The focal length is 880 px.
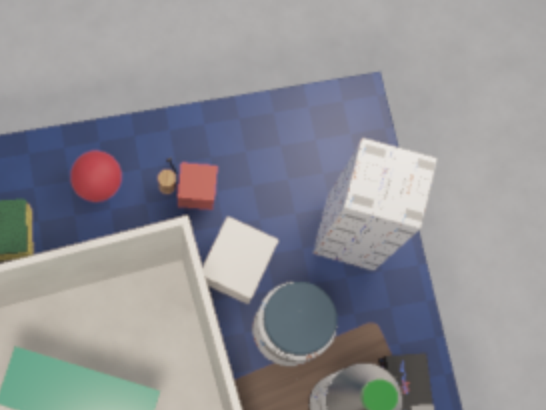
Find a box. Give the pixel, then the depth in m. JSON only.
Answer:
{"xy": [375, 205], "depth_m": 0.823}

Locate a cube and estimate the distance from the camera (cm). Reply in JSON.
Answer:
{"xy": [197, 187], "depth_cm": 97.6}

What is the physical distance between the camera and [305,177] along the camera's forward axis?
103.4cm

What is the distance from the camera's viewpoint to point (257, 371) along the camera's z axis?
3.179 feet

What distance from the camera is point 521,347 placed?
6.024 ft

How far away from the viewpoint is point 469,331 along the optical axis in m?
1.834
